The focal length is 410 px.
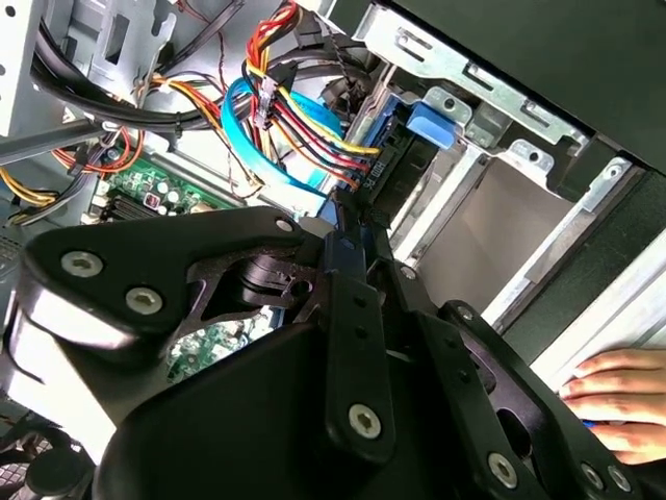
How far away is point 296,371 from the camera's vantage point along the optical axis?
0.077 metres

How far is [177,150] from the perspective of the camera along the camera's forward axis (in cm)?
31.3

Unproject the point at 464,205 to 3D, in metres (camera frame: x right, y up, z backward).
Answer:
(0.098, 0.031, -0.304)

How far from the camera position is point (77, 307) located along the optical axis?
6.3 centimetres

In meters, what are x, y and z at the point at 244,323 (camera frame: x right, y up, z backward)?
(-0.077, -0.066, -0.363)

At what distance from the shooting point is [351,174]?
0.515 ft

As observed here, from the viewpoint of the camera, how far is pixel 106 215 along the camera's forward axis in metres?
0.319

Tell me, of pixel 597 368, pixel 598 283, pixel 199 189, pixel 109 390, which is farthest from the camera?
pixel 597 368

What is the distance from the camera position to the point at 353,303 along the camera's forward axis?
9.1cm

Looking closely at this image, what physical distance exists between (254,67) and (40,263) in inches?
4.32

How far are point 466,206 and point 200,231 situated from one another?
244mm

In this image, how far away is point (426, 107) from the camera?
0.475 feet

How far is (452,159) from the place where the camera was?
158 mm

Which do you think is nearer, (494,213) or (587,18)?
(587,18)

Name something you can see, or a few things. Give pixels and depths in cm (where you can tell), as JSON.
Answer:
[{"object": "blue flat cable", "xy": [258, 163]}, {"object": "disk", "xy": [400, 168], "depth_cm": 15.7}]

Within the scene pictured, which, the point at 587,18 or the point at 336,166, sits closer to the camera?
the point at 587,18

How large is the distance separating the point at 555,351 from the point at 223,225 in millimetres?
369

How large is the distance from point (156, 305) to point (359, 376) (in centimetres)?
3.7
